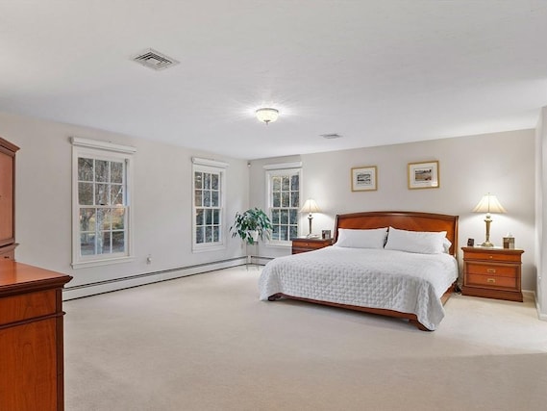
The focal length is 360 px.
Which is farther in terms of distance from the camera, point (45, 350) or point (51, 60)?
point (51, 60)

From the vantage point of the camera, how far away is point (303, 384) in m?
2.51

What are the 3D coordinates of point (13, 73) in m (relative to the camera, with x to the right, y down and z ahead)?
(-2.18, -1.11, 2.97)

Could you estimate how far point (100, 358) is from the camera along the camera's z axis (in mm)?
2914

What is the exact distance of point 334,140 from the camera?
5817 mm

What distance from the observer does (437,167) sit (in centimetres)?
580

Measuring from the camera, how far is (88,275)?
4.98 m

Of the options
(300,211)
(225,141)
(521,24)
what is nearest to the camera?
(521,24)

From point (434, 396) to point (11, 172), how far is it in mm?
4339

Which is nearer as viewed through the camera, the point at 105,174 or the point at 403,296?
the point at 403,296

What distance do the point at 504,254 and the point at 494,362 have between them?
2.45m

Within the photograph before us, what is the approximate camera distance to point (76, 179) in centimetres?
482

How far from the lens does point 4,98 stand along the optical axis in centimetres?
363

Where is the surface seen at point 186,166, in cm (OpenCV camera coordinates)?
(-159, -70, 649)

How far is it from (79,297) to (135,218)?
1.39m

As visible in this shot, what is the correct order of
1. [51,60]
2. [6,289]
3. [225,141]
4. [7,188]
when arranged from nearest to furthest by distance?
[6,289], [51,60], [7,188], [225,141]

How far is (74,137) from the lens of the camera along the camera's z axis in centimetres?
478

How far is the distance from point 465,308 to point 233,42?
4.11 metres

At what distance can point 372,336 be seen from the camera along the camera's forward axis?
3485 mm

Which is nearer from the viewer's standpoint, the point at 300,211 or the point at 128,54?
the point at 128,54

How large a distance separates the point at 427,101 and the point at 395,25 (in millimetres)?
1787

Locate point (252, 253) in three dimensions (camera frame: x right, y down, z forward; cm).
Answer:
(-47, 107, 794)

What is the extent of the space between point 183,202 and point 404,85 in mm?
4350
